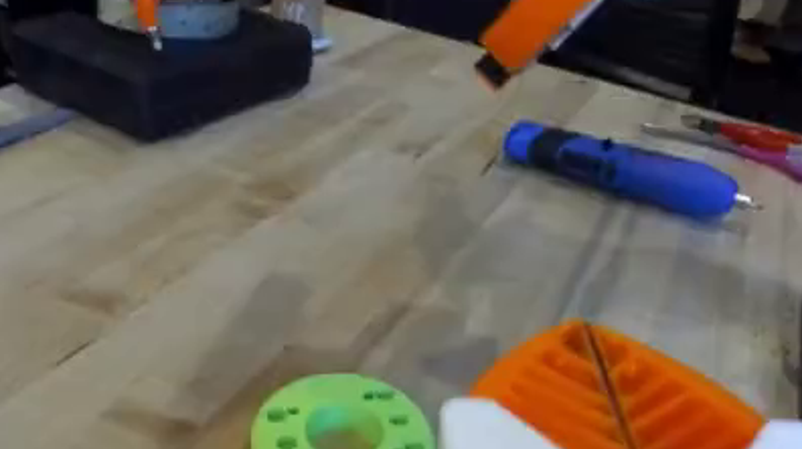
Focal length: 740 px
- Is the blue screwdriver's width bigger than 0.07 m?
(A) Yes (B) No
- (B)
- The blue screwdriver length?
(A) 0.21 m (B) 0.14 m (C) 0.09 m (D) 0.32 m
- (A)
